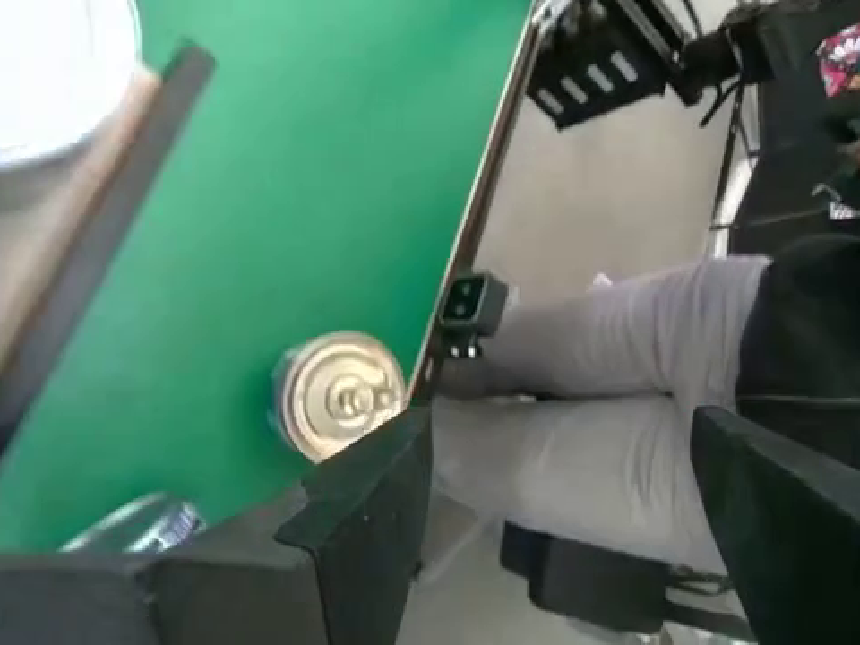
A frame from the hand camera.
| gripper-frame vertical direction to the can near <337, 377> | Down. |
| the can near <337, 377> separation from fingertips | 277 mm. |
